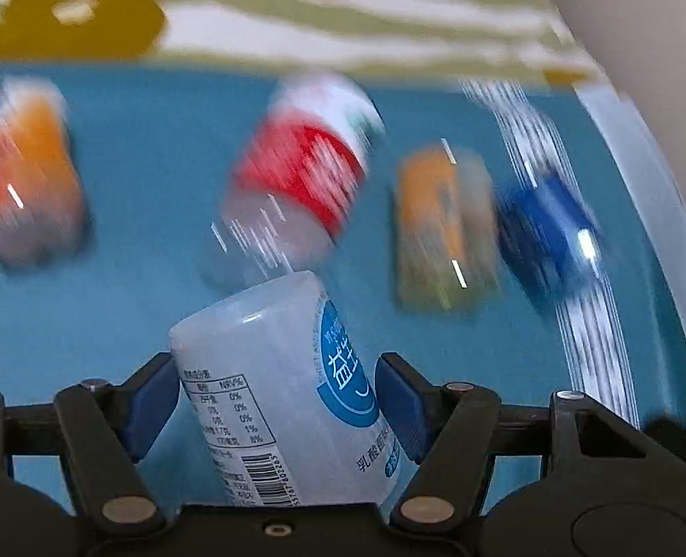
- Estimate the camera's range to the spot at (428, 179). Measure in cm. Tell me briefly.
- Roughly 27.6 centimeters from the viewpoint.
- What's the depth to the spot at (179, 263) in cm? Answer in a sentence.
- The spot at (179, 263) sits about 26.4 centimeters away.
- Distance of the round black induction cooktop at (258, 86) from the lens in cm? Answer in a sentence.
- The camera can't see the round black induction cooktop from here.
